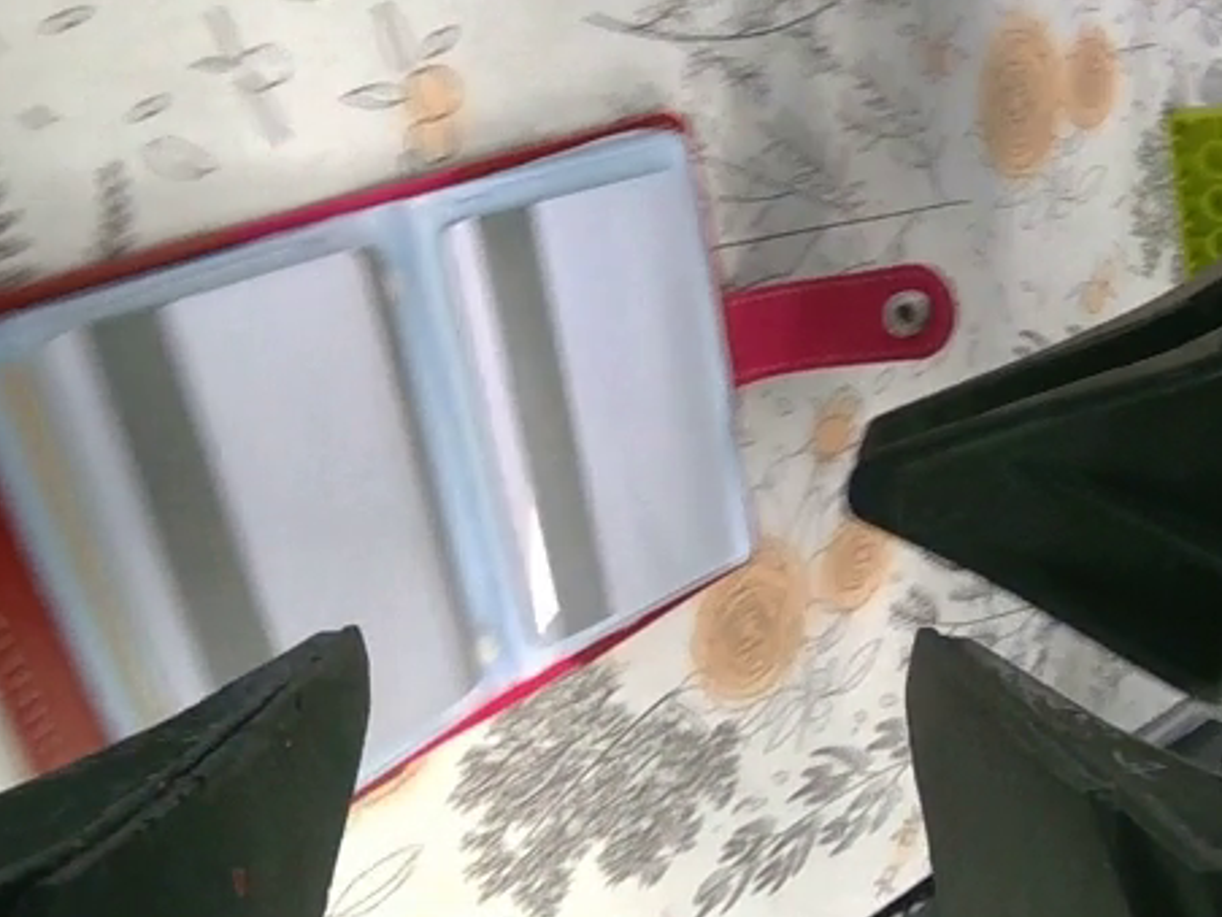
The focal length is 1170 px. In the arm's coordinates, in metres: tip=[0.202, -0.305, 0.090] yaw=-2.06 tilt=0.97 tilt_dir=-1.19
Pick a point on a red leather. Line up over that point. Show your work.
Red leather: pixel (801, 325)
Spot straight below the gripper: (330, 553)
Offset right in the image: about 0.121 m
Offset up in the image: about 0.038 m
Image right, in the arm's axes = (cos(yaw), sin(yaw)) = (cos(-2.06), sin(-2.06)) = (-0.470, -0.883)
Image up, in the arm's axes = (-sin(yaw), cos(yaw)) = (0.883, -0.470)
Move = offset right * image right + offset up * image up = 0.121 * (-0.470, -0.883) + 0.038 * (0.883, -0.470) = (-0.023, -0.125) m
New position = tip + move = (0.202, -0.305) + (-0.023, -0.125) = (0.179, -0.430) m
Length of the move = sqrt((-0.023)^2 + (-0.125)^2) = 0.127 m
Lined up before moving (within 0.02 m)? 0.127 >= 0.02, so no
